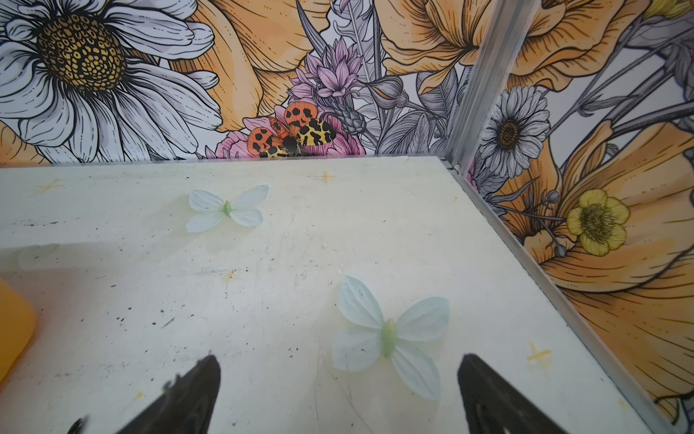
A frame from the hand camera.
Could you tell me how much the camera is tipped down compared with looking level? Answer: 42°
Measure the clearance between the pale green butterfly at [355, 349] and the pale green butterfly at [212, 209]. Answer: 0.129 m
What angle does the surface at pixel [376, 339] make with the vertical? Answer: 88°
